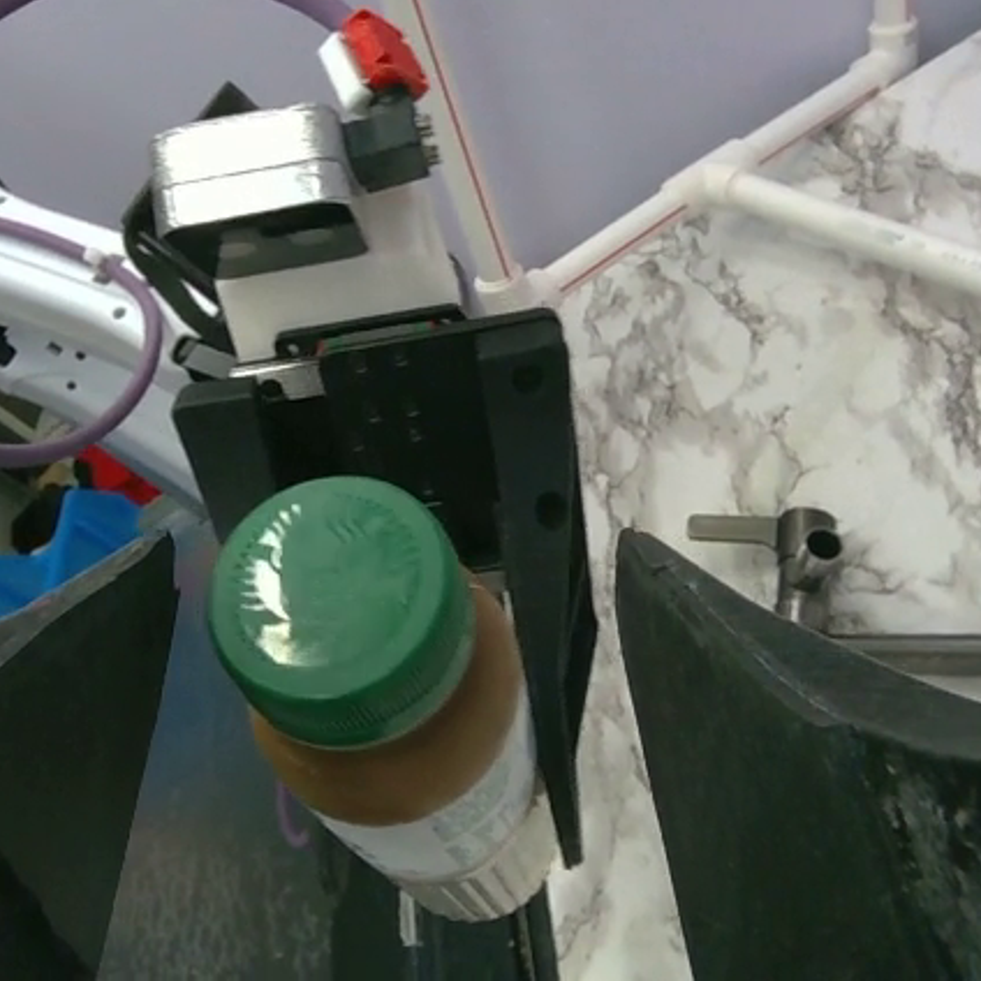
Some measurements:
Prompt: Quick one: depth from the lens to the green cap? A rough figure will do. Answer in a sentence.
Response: In camera coordinates, the green cap has a depth of 13 cm.

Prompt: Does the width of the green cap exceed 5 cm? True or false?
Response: false

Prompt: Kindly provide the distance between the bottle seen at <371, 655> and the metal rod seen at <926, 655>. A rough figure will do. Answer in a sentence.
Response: The real-world distance between the bottle seen at <371, 655> and the metal rod seen at <926, 655> is approximately 38 cm.

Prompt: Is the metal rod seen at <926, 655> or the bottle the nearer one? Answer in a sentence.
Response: The metal rod seen at <926, 655> and the bottle differ in depth, and the closer of them is the bottle.

